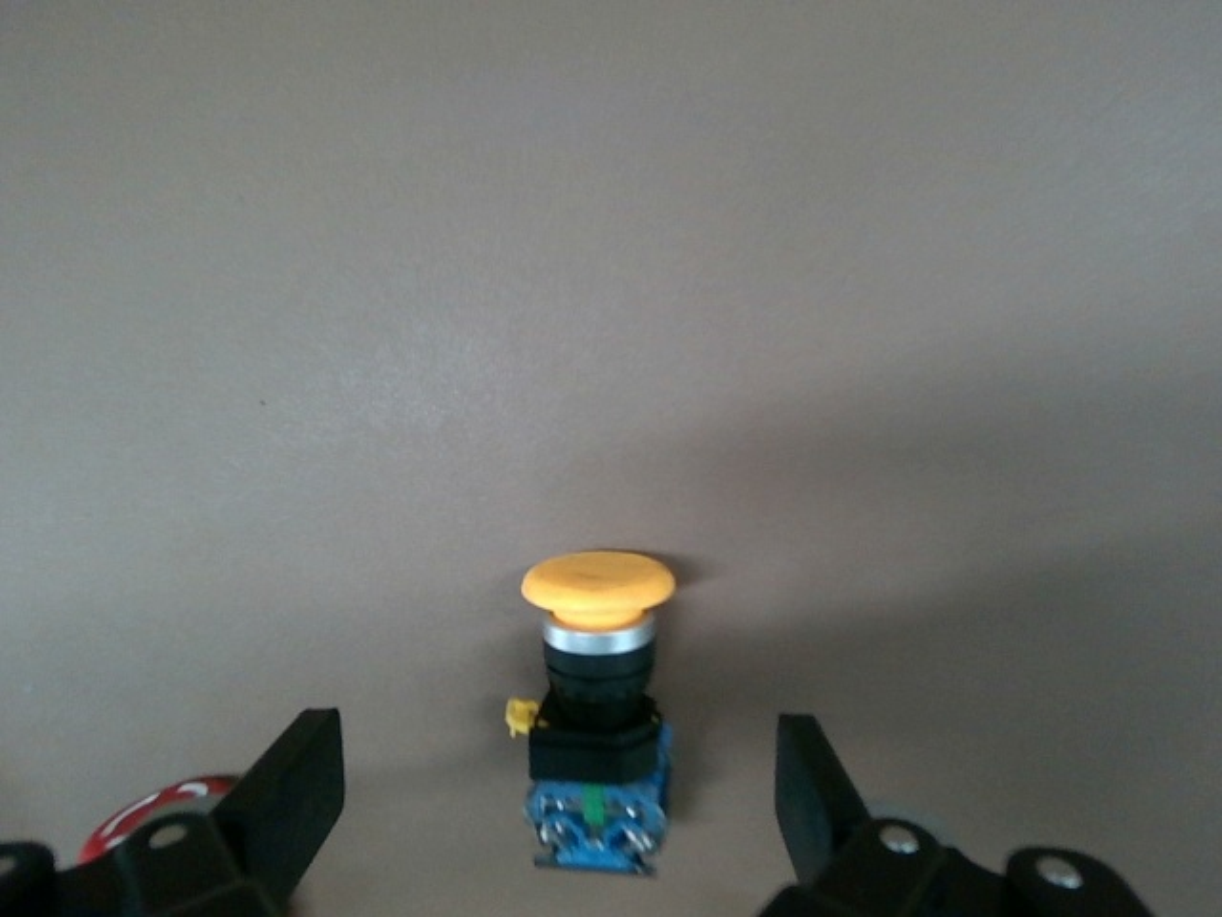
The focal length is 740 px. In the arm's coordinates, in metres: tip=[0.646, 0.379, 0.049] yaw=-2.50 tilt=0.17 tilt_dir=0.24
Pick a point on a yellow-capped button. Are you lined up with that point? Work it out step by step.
Yellow-capped button: pixel (596, 591)
Going straight down, the gripper lands at: (586, 691)
Gap right in the picture ≈ 0.003 m
Gap up in the picture ≈ 0.026 m
Picture right, in the arm's axes = (cos(yaw), sin(yaw)) = (cos(-2.50), sin(-2.50)) = (-0.801, -0.598)
Picture up, in the arm's axes = (-sin(yaw), cos(yaw)) = (0.598, -0.801)
Move = gap right · picture right + gap up · picture up = 0.003 · (-0.801, -0.598) + 0.026 · (0.598, -0.801) = (0.013, -0.023) m
Target = tip + move = (0.646, 0.379) + (0.013, -0.023) = (0.659, 0.356) m
Length of the move = √(0.013² + (-0.023)²) = 0.026 m
Lined up (within 0.02 m)? 0.026 ≥ 0.02, so no
